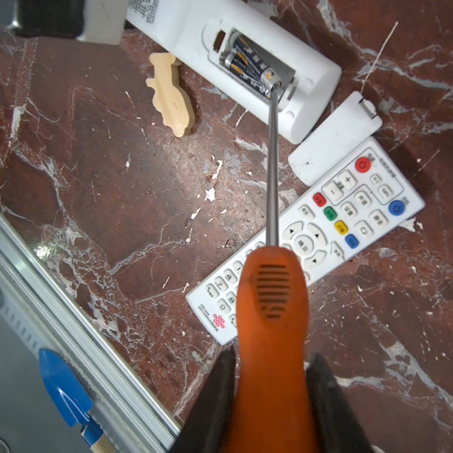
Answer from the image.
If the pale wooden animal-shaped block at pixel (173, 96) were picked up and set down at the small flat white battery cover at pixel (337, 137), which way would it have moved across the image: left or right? Right.
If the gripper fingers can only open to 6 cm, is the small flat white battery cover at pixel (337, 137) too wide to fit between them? No.
